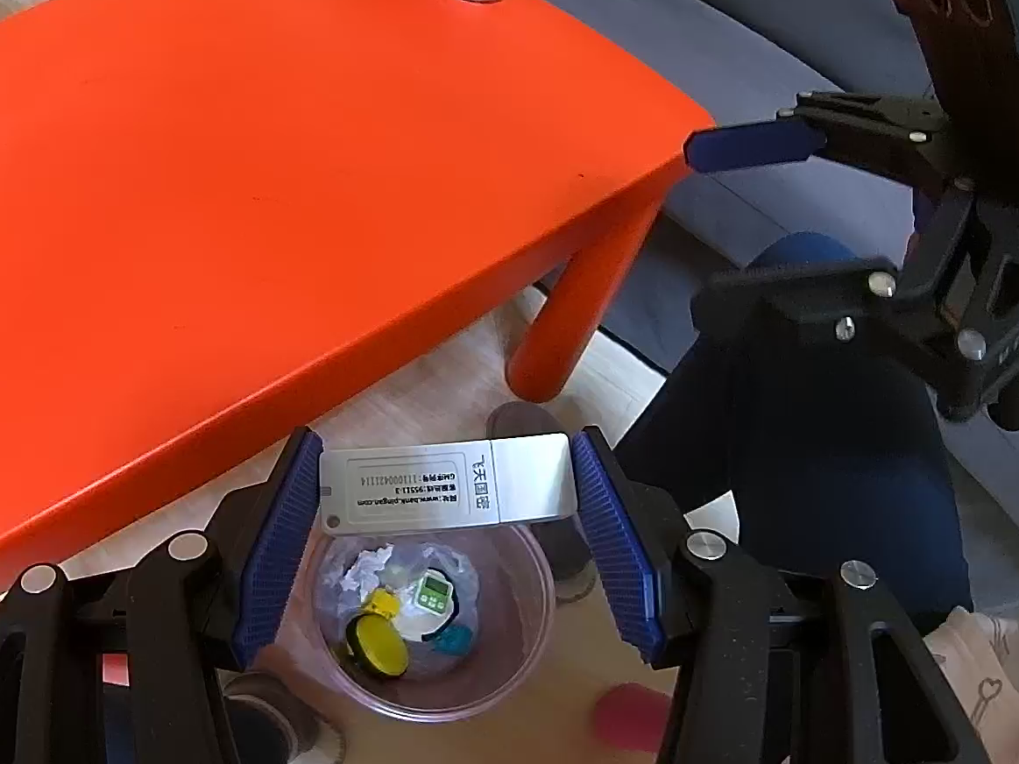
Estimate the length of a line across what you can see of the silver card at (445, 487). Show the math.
Real size ≈ 1.9 cm
Edges: (442, 443), (449, 529)
Apparent size = √((449 - 442)² + (529 - 443)²) = 86 px
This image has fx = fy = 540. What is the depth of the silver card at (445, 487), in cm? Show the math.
Depth = focal length · real size / apparent size = 540 · 1.9 / 86 = 11.9 cm
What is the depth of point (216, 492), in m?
0.603
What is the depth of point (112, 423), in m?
0.177
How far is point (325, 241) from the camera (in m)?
0.250
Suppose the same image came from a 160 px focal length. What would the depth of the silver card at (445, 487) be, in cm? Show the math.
Depth = focal length · real size / apparent size = 160 · 1.9 / 86 = 3.5 cm
